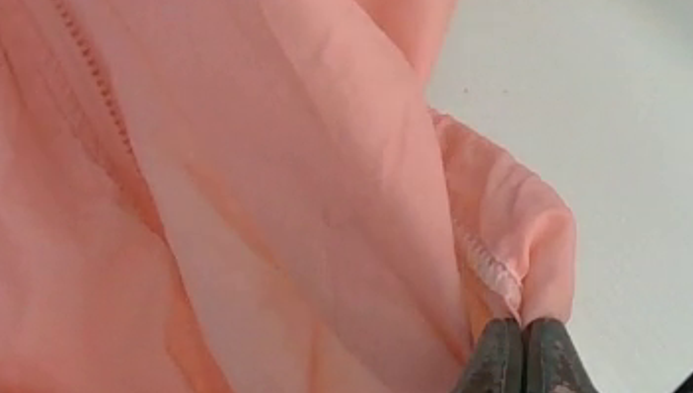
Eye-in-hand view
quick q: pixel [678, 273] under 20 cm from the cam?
No.
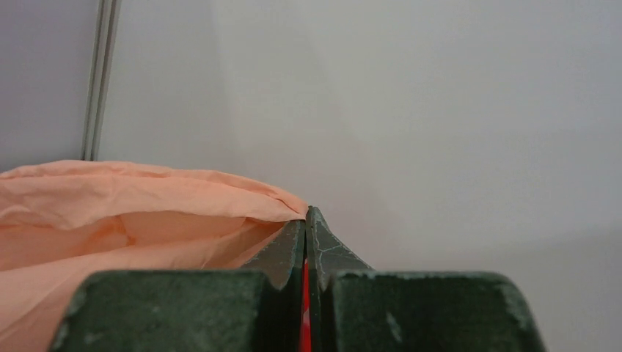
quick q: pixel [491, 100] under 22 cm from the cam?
No.
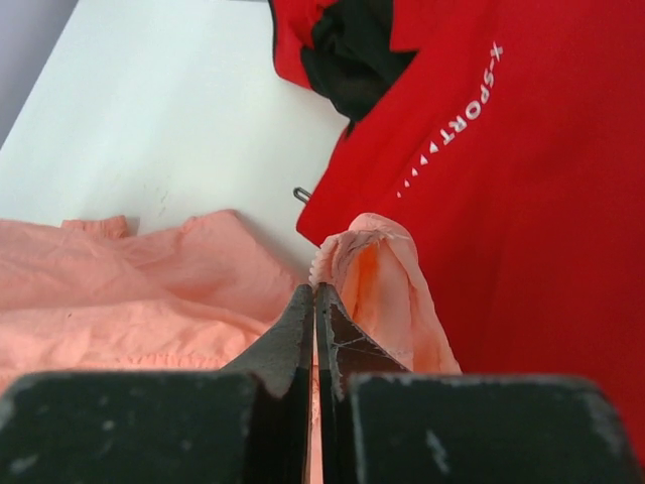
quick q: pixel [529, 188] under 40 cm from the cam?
Yes.
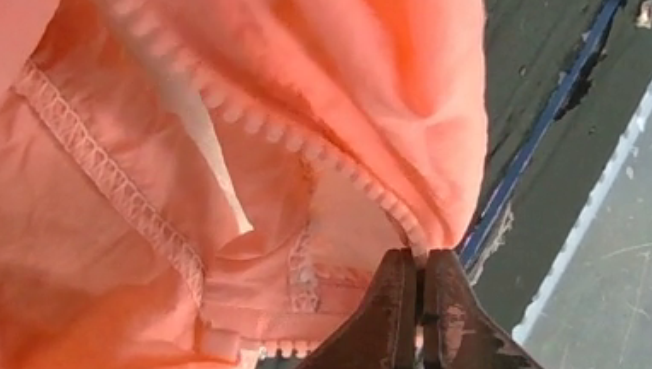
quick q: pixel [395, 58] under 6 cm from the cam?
No.
